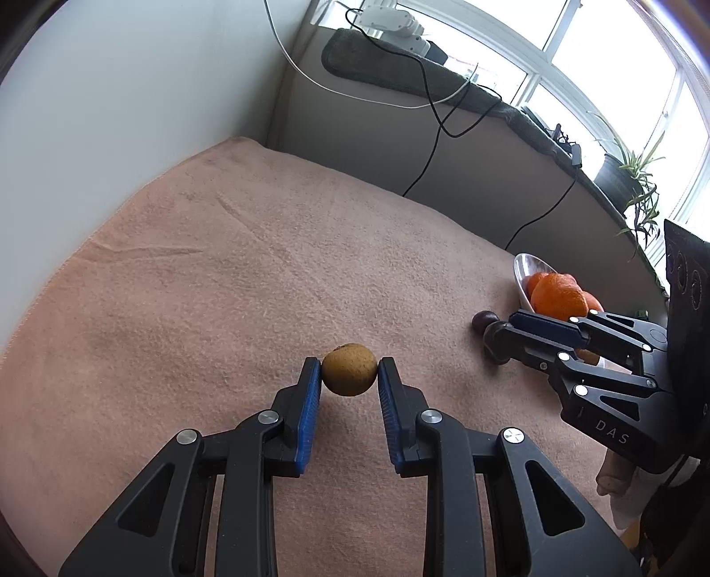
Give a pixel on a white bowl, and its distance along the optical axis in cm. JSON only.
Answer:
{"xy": [527, 266], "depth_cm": 28.6}

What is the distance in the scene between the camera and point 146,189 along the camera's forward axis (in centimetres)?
16.9

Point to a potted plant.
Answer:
(629, 177)

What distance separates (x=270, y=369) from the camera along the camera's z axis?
13.3cm

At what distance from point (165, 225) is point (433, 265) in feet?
0.757

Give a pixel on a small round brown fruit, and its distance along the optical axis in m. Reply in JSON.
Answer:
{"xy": [349, 369], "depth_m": 0.111}

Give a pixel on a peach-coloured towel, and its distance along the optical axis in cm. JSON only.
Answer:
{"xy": [221, 266], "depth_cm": 16.3}

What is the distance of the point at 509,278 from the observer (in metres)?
0.293

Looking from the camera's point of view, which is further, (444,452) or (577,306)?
(577,306)

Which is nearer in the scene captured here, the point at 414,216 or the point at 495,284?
the point at 495,284

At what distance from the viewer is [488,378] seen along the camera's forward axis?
0.182m

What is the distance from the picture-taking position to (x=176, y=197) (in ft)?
0.604

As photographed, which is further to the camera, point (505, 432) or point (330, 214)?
point (330, 214)

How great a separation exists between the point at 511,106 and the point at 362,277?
409 millimetres

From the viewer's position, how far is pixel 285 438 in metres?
0.073

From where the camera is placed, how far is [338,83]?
336 millimetres

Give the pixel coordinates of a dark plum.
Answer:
(483,320)

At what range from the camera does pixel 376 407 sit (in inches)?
5.47

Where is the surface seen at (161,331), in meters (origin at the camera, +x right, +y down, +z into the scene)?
(-0.101, 0.019, 0.120)

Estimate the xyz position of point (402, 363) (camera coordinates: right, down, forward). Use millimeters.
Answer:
(33, 43, 167)

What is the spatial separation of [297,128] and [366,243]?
12.28 inches

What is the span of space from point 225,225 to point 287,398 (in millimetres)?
150
